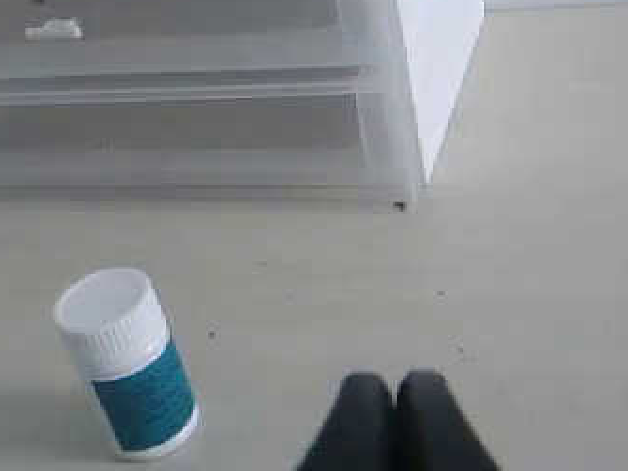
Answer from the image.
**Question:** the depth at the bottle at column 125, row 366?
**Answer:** Approximately 344 millimetres.

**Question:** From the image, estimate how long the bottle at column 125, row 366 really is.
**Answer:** Estimated 77 millimetres.

